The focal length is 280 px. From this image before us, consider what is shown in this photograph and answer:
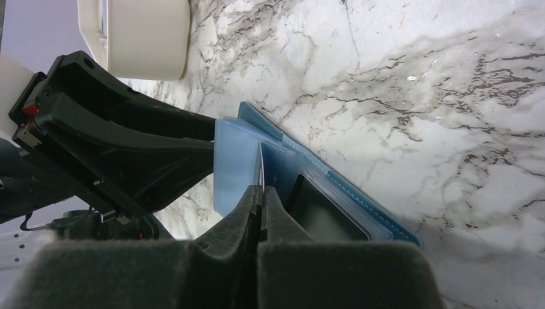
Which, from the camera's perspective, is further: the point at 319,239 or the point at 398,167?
the point at 319,239

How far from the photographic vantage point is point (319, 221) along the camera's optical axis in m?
0.158

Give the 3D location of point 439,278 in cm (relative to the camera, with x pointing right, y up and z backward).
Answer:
(6.9, -5.1, -11.5)

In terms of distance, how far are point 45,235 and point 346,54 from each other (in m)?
0.509

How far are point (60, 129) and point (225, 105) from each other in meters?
0.130

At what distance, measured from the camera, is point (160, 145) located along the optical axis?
18.4 cm

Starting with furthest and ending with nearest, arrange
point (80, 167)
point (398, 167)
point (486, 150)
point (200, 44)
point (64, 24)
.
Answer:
point (64, 24), point (200, 44), point (80, 167), point (398, 167), point (486, 150)

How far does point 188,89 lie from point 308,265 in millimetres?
316

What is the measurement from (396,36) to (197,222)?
0.281 metres

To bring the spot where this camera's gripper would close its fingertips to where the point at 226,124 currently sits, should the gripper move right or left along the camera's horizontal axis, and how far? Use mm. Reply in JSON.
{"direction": "left", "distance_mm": 28}

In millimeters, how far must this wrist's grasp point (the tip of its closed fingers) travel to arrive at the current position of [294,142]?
44

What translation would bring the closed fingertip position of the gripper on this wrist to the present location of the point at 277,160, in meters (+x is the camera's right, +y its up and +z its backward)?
(0.008, 0.016, -0.030)

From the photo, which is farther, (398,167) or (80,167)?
(80,167)

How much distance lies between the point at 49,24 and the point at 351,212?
0.812m

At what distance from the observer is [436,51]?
11.0 cm

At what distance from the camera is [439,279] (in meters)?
0.115

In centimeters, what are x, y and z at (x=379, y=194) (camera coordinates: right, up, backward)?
(5.1, -1.9, -13.5)

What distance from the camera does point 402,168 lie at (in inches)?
4.92

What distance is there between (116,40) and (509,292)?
1.054 feet

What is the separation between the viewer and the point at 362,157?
5.56 inches

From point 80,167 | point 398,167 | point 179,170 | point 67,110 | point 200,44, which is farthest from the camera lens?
point 200,44

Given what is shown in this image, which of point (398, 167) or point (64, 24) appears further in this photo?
point (64, 24)

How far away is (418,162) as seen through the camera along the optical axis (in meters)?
0.119

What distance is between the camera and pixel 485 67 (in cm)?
9.8

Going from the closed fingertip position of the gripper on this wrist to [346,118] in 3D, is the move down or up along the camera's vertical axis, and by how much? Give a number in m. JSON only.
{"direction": "up", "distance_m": 0.039}

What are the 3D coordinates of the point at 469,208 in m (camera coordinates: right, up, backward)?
(0.075, -0.020, -0.105)

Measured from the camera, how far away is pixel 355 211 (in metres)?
0.142
